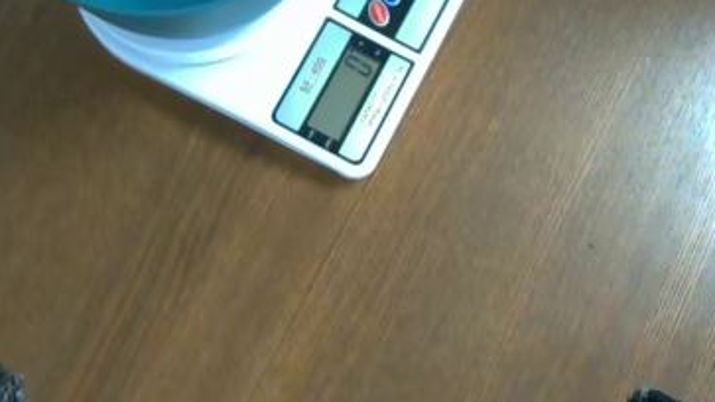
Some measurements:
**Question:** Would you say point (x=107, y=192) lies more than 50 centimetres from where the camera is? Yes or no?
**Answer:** No.

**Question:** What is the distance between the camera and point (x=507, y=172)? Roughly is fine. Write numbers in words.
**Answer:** Thirty-six centimetres.

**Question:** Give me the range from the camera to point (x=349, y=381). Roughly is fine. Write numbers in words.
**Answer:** Thirty-four centimetres.

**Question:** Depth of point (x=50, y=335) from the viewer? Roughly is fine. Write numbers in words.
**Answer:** Thirty-four centimetres.

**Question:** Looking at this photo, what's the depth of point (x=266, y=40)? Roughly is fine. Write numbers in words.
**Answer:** Thirty-five centimetres.

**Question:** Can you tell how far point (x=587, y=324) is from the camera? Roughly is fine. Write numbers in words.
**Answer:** Thirty-five centimetres.

